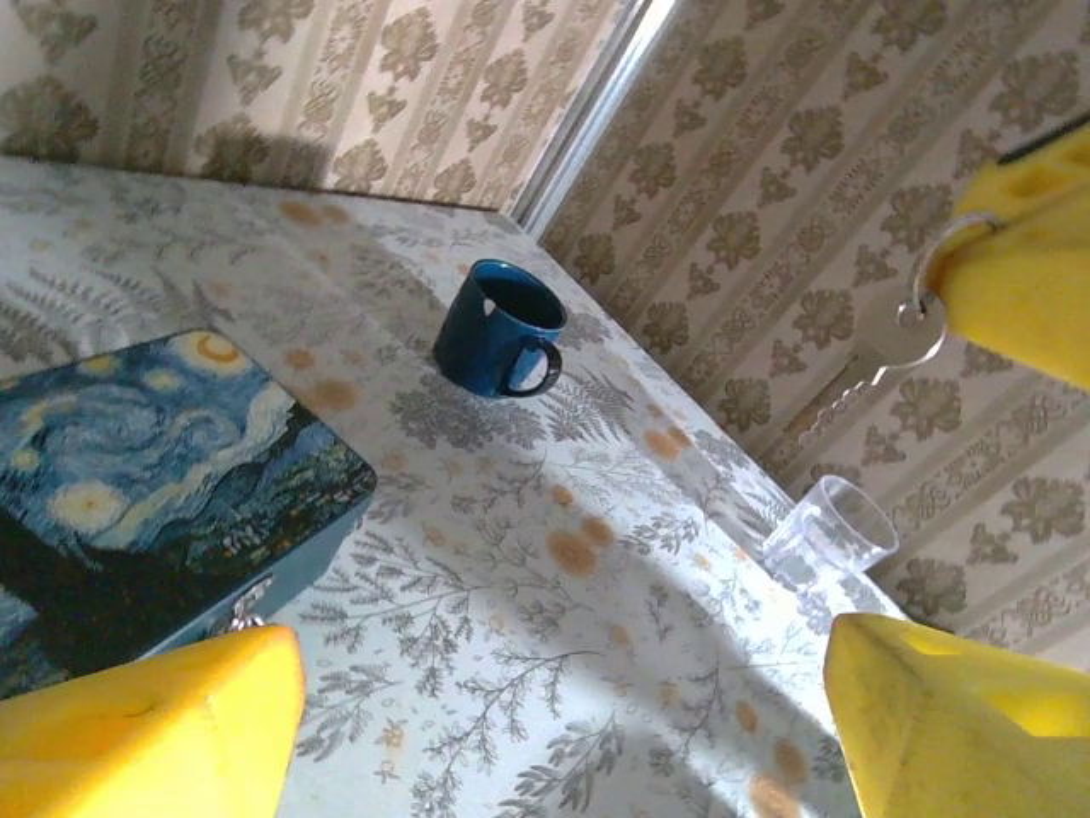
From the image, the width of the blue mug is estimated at 4.1 inches.
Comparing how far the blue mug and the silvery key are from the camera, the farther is the blue mug.
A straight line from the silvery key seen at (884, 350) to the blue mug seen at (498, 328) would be 15.5 inches long.
